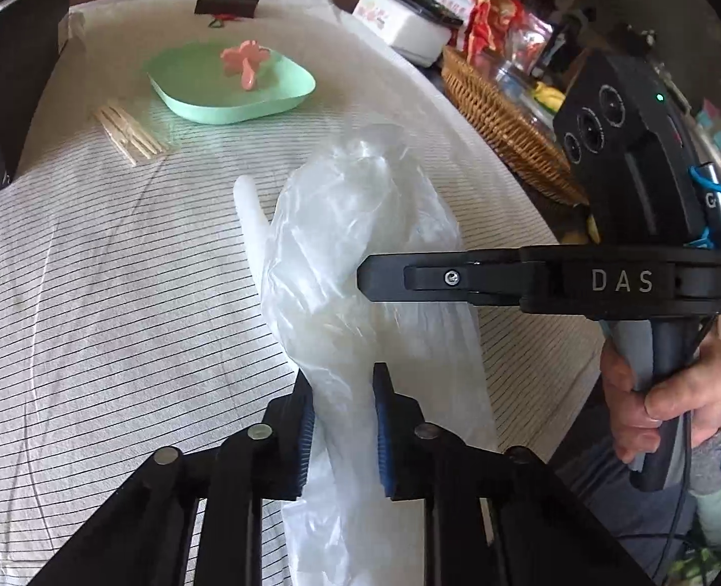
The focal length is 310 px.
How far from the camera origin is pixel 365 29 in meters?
0.40

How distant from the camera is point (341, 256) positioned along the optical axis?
0.412 ft

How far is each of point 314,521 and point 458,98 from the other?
0.46 metres

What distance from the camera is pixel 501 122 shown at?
0.31m

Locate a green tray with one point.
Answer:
(203,103)

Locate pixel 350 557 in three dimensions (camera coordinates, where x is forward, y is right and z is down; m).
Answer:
(0.088, -0.002, 0.101)

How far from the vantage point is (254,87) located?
0.22 m

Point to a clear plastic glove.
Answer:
(358, 230)

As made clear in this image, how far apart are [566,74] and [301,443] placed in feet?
6.75

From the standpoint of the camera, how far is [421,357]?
13.7cm

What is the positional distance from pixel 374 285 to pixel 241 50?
0.23 metres

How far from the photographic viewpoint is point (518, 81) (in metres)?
0.31

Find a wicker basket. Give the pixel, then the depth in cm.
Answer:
[505,118], 30.1 cm

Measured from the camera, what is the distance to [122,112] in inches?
5.86

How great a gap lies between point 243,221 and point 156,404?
3.92 inches

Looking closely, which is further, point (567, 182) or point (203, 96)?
point (567, 182)

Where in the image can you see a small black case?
[225,4]

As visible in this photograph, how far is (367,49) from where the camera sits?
382 mm

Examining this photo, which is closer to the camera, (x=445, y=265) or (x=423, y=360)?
(x=445, y=265)

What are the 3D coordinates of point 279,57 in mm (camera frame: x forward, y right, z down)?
(222, -71, -219)

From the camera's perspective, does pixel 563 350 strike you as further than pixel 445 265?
Yes
